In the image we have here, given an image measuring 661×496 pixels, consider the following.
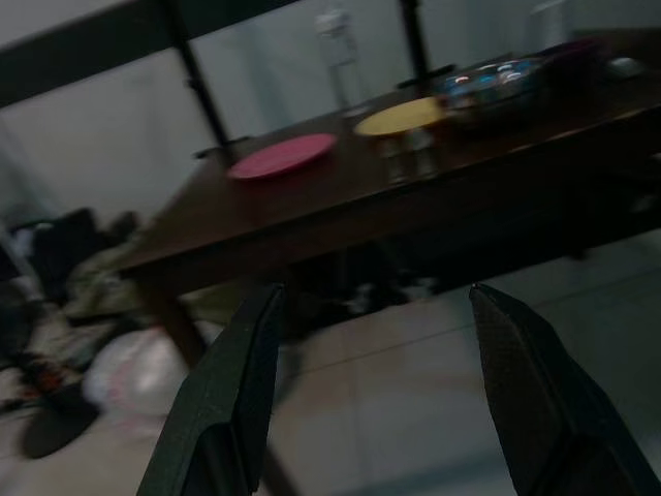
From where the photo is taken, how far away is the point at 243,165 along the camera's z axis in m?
0.838

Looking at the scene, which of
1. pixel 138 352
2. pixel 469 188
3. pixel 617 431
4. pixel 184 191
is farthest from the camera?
pixel 138 352

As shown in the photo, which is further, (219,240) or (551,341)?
(219,240)

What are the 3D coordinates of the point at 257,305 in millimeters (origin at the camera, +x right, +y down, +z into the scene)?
(-17, 14, 97)

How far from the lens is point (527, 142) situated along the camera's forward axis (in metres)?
0.533

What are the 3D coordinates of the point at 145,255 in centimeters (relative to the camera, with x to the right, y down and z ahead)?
(-26.4, 1.7, 58.7)

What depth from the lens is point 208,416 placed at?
69 millimetres

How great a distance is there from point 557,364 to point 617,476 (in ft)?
0.061

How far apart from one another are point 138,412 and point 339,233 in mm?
878

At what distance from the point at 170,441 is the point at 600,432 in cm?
6.7

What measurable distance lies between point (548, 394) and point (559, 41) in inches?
45.07

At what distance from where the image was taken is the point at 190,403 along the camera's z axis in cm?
7.3

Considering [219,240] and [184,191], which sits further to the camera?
[184,191]

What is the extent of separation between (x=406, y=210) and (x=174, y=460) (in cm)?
50.1

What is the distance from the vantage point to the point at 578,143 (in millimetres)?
521

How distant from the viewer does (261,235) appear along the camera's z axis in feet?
1.795

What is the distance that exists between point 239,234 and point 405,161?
0.256m

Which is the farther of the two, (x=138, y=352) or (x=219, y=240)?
(x=138, y=352)

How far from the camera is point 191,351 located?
2.153 ft

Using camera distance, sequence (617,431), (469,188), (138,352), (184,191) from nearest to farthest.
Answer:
(617,431), (469,188), (184,191), (138,352)

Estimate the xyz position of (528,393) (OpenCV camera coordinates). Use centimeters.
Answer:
(3.7, 2.8, 7.9)

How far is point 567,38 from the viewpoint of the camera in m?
0.975

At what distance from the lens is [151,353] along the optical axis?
3.696 ft
